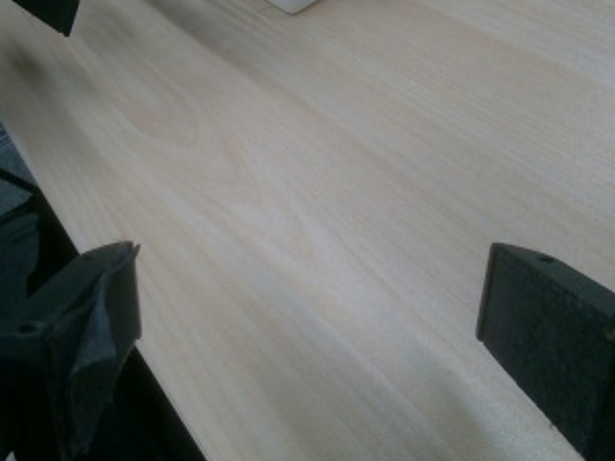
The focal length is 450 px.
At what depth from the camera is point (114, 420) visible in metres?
0.200

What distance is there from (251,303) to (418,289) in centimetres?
5.2

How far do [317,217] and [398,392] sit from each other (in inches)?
2.46

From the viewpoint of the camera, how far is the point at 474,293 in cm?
13.6

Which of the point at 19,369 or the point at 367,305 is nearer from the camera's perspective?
the point at 19,369

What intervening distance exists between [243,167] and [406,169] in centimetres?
6.1

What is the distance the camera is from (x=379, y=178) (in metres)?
0.163

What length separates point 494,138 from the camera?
167mm

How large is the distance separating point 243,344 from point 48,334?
8.1 cm

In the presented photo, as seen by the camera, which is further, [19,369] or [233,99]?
[233,99]

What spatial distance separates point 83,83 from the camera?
0.709ft

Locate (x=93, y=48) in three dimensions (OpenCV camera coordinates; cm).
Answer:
(-11.6, -9.8, 23.2)

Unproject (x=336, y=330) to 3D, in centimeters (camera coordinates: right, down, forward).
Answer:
(0.8, 3.0, 13.4)

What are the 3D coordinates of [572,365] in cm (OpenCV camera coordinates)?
(4.2, 2.2, 7.5)

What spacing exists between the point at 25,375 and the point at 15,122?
196 millimetres

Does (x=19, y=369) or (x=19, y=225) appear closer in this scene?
(x=19, y=369)

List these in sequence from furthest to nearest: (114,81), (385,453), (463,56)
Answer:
1. (114,81)
2. (463,56)
3. (385,453)

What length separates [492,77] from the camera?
183 millimetres

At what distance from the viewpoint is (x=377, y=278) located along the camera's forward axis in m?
0.142

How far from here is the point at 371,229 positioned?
5.99 inches

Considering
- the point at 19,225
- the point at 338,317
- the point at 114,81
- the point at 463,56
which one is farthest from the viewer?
the point at 19,225

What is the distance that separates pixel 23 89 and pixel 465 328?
236 millimetres

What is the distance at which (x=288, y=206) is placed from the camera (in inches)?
6.33
